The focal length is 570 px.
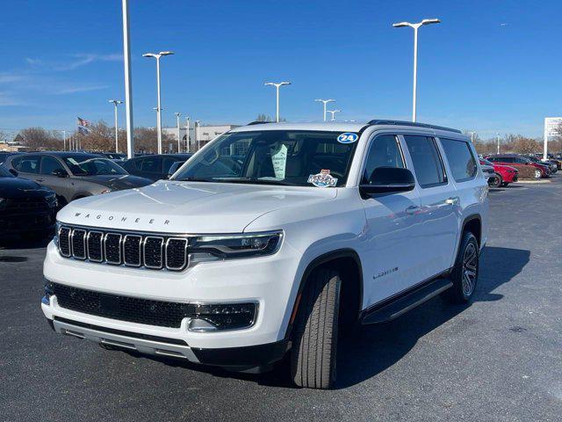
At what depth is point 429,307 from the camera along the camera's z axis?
6352 mm

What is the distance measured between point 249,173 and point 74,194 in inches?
327

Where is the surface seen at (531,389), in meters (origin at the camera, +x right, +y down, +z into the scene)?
(1.80, 1.28, 4.07)

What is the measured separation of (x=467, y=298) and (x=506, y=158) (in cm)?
3595

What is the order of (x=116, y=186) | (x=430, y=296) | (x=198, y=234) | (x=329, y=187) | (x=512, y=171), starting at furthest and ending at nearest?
(x=512, y=171), (x=116, y=186), (x=430, y=296), (x=329, y=187), (x=198, y=234)

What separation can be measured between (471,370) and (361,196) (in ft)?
5.31

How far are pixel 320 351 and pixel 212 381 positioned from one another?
89 centimetres

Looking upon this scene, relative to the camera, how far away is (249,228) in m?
3.33

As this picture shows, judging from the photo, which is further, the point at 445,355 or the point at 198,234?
the point at 445,355

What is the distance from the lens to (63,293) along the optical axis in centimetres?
379

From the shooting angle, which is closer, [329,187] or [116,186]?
[329,187]

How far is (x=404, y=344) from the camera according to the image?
5.04 m

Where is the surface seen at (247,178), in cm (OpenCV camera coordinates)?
(-28, -27, 477)

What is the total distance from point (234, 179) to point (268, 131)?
2.20ft

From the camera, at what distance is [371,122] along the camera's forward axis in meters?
4.94

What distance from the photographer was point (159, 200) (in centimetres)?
386

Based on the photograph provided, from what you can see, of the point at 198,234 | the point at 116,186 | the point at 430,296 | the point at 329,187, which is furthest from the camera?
the point at 116,186

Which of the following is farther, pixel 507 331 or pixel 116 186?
pixel 116 186

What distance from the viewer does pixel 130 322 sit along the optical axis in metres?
3.47

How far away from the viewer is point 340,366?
14.6 feet

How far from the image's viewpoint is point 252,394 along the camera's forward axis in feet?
12.8

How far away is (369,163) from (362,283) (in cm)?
104

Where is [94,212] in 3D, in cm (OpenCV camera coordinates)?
(-123, 1, 373)
